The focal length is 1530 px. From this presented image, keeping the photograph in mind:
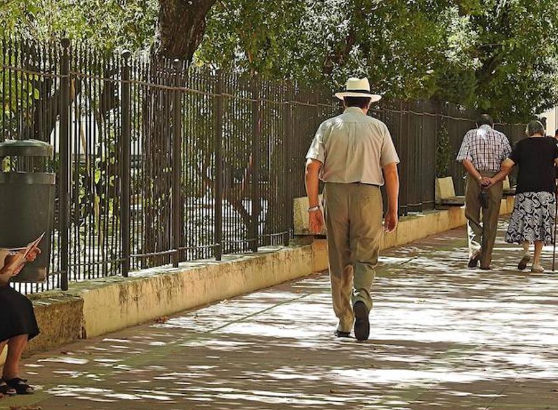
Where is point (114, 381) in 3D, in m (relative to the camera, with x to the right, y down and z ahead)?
(-1.06, 1.13, 9.88)

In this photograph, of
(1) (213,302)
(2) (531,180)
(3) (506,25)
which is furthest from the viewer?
(3) (506,25)

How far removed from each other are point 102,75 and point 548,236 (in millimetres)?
7625

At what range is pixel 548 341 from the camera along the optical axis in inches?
482

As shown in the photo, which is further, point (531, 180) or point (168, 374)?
point (531, 180)

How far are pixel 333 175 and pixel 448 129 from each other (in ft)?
55.8

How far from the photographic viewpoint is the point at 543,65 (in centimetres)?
3651

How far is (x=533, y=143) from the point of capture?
60.4 feet

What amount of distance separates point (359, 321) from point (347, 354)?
745mm

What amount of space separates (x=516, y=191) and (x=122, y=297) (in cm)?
791

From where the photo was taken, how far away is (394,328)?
1298 cm

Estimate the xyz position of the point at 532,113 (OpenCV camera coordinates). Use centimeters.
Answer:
(628, -226, 3796)

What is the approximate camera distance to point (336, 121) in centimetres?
1224

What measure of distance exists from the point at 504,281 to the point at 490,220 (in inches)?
64.2

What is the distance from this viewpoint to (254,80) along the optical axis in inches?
664

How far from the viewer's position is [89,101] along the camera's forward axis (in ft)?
40.9

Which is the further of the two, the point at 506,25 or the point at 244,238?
the point at 506,25

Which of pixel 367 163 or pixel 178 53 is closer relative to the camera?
pixel 367 163

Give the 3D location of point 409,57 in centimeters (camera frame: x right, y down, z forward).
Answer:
(243, -275, 2855)

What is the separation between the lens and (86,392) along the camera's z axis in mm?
9374

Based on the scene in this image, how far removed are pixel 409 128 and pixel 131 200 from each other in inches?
486

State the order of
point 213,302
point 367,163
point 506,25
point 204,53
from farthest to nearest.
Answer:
point 506,25 → point 204,53 → point 213,302 → point 367,163

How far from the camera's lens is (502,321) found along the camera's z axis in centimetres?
1363
